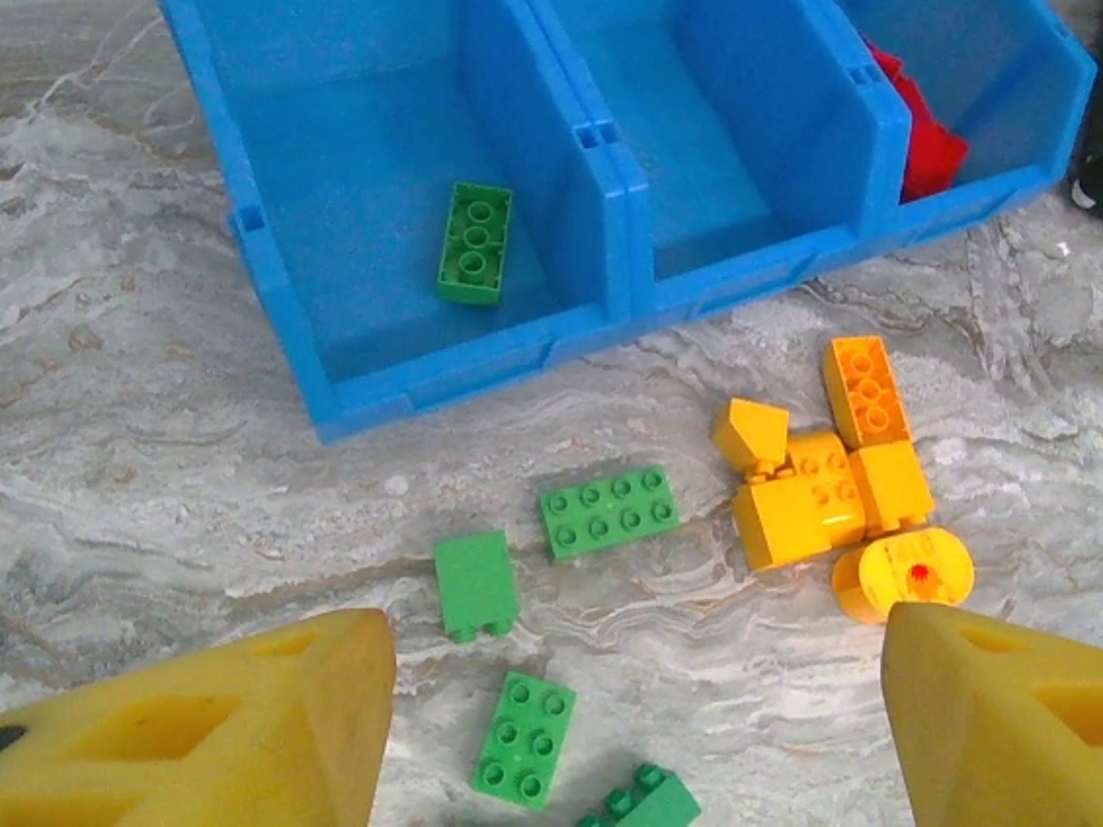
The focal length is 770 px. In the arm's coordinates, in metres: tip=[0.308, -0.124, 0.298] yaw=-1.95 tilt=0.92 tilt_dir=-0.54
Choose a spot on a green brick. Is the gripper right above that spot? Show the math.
Green brick: pixel (475, 242)
Where the gripper would land: (508, 710)
Error right in the picture ~ -0.033 m
Error up in the picture ~ 0.232 m
Picture right, in the arm's axes = (cos(yaw), sin(yaw)) = (cos(-1.95), sin(-1.95)) = (-0.370, -0.929)
Picture up, in the arm's axes = (-sin(yaw), cos(yaw)) = (0.929, -0.370)
Move = error right * picture right + error up * picture up = -0.033 * (-0.370, -0.929) + 0.232 * (0.929, -0.370) = (0.228, -0.055) m
New position = tip + move = (0.308, -0.124) + (0.228, -0.055) = (0.536, -0.179) m
Length of the move = sqrt(0.228**2 + (-0.055)**2) = 0.235 m
Lined up (within 0.02 m)? 0.235 >= 0.02, so no
